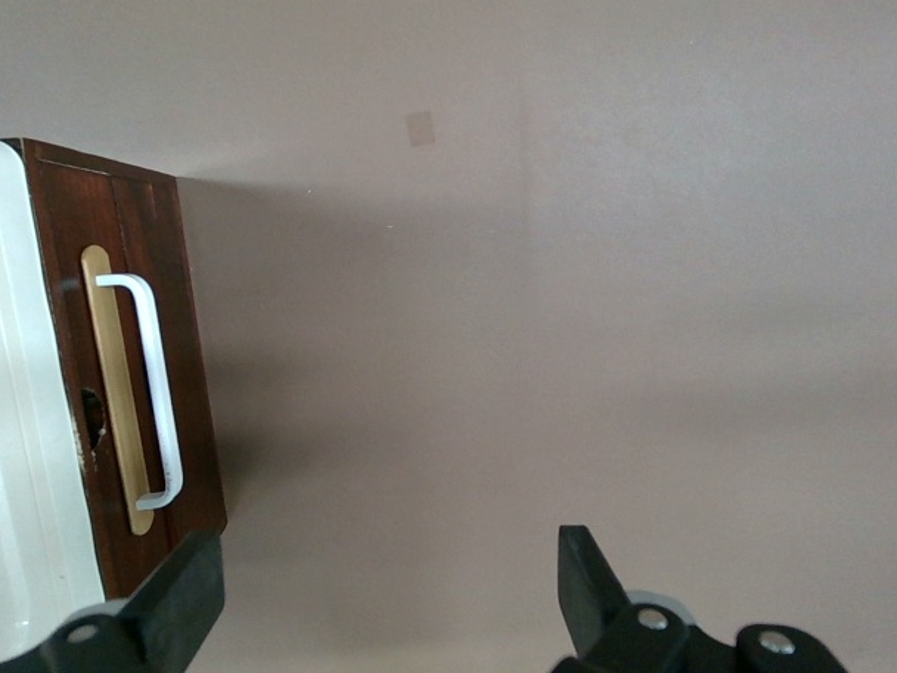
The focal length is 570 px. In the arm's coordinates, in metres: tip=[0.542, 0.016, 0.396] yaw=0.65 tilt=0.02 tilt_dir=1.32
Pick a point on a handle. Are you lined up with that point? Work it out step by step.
Handle: at (161, 393)
Where the gripper would land: (408, 317)
Error right in the picture: about -0.173 m
Error up in the picture: about -0.029 m
Picture right, in the arm's axes = (cos(yaw), sin(yaw)) = (cos(0.65), sin(0.65)) = (0.796, 0.605)
Picture up, in the arm's axes = (-sin(yaw), cos(yaw)) = (-0.605, 0.796)
Move = error right * picture right + error up * picture up = -0.173 * (0.796, 0.605) + (-0.029) * (-0.605, 0.796) = (-0.120, -0.128) m
Target = tip + move = (0.542, 0.016) + (-0.120, -0.128) = (0.422, -0.112) m
Length of the move = sqrt((-0.120)^2 + (-0.128)^2) = 0.175 m
Lined up (within 0.02 m)? 0.175 >= 0.02, so no
